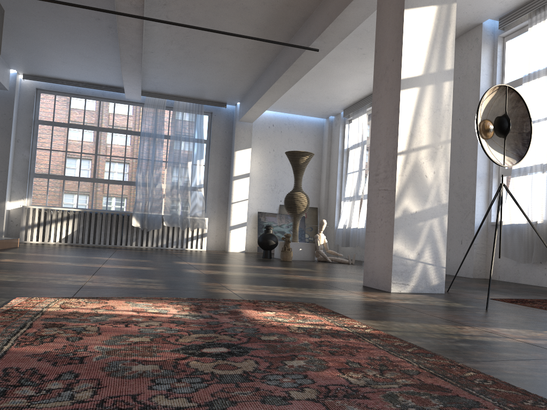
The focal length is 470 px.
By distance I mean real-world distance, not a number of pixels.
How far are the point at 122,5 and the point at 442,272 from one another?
5.44 meters

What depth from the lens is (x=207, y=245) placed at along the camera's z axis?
12.7m

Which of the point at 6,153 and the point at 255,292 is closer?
the point at 255,292

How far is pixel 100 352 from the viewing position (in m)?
1.65

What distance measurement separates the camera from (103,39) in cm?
885

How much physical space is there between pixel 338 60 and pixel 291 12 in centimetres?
206

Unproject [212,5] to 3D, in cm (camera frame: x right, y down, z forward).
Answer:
(-125, -324, 731)

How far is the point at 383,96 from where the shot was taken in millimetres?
4795

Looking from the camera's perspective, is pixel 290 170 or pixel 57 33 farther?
pixel 290 170

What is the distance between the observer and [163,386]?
4.35 feet

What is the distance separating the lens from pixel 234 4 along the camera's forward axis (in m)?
7.22

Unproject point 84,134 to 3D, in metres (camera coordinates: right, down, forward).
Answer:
(-5.21, -2.02, 11.80)

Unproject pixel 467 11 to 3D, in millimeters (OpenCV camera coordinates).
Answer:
(2588, -3037, 7042)

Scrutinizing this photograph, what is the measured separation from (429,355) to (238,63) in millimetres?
8790

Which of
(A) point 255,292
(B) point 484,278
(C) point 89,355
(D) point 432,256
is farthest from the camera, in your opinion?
(B) point 484,278

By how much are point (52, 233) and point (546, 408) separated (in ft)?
38.7

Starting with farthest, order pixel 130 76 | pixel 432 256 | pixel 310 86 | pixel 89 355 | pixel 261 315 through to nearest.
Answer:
pixel 310 86 > pixel 130 76 > pixel 432 256 > pixel 261 315 > pixel 89 355

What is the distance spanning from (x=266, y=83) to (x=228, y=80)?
1310 millimetres

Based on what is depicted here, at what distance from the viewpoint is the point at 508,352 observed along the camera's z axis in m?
2.09

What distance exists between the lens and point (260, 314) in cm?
262

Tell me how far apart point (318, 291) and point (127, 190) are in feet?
30.3

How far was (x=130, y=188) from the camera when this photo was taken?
1210 centimetres

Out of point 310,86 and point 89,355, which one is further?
point 310,86
